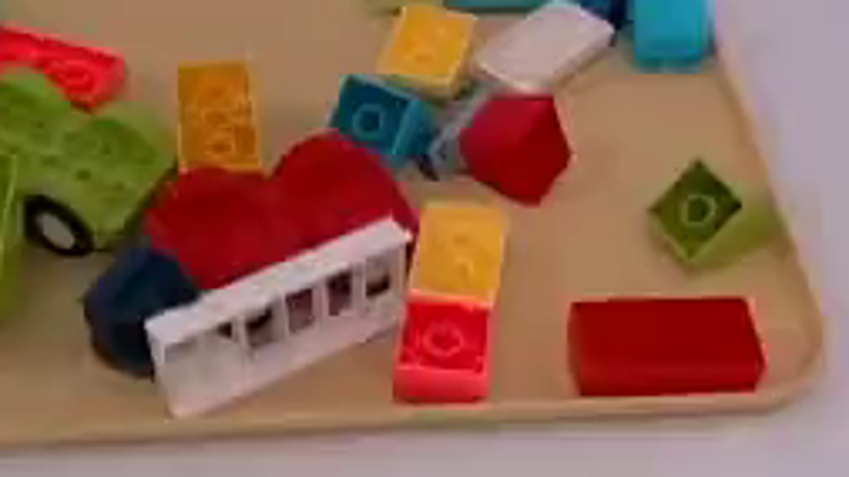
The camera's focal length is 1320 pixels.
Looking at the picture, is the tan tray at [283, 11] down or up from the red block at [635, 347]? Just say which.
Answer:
Up.
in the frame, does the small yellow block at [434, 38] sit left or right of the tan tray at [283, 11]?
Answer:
Right.
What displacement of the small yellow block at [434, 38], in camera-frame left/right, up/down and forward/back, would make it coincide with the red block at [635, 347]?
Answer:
Right by 0.067m, down by 0.129m, back by 0.105m.
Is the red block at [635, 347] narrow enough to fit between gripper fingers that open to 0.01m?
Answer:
No.
